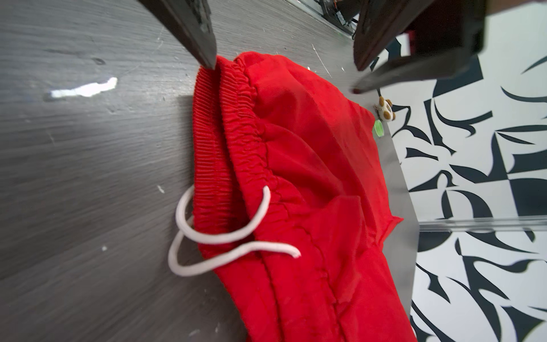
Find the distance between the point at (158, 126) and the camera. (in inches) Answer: 5.6
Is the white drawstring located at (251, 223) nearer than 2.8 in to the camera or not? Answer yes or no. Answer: no
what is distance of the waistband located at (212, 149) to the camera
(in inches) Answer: 6.0
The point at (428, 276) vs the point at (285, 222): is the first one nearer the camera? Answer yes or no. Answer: no
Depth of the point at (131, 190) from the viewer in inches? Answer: 4.9
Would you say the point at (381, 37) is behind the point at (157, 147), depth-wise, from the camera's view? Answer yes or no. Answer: no
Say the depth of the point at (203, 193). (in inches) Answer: 5.6
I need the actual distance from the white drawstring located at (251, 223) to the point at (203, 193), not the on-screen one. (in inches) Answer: 1.6
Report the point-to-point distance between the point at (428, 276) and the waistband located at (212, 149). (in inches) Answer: 29.3
